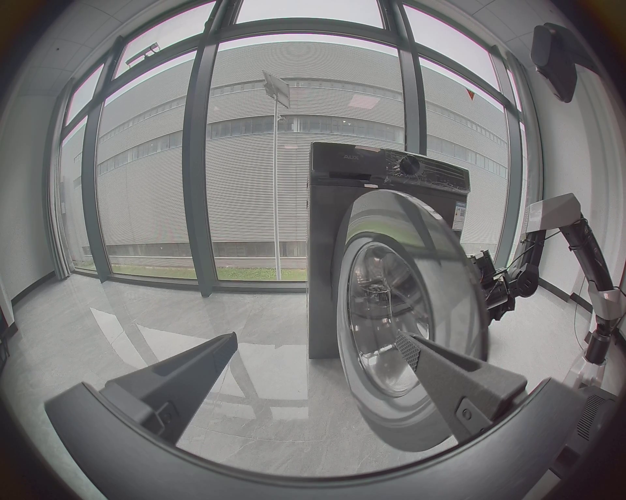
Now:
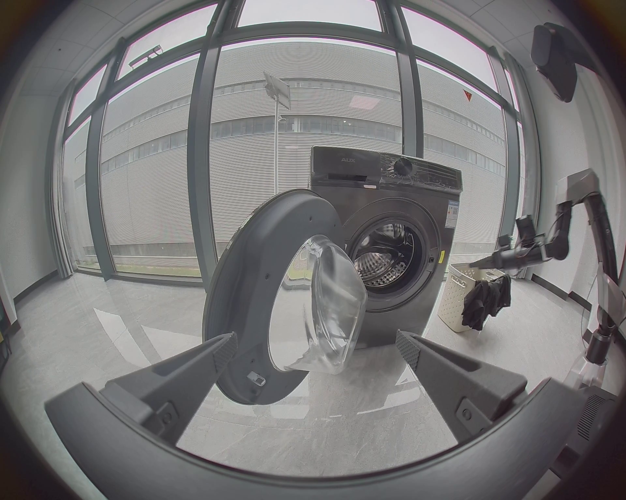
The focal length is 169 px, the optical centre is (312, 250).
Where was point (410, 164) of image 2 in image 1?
[418, 163]
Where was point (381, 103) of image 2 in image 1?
[381, 103]
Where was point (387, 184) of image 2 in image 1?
[393, 183]
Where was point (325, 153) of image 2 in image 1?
[325, 150]
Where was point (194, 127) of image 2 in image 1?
[189, 126]
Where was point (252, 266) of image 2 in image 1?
moved
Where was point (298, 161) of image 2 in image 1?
[298, 161]
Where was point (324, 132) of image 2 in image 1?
[324, 131]
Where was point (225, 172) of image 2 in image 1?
[223, 172]
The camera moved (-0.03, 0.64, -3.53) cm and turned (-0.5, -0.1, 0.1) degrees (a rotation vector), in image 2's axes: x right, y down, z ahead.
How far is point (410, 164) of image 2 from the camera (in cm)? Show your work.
Match in image 1: (418, 163)
Lens distortion: too large to triangulate
Estimated depth ≈ 46.5 cm
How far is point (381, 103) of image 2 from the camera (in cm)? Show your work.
Match in image 1: (381, 103)
Lens distortion: too large to triangulate
Estimated depth ≈ 92.2 cm
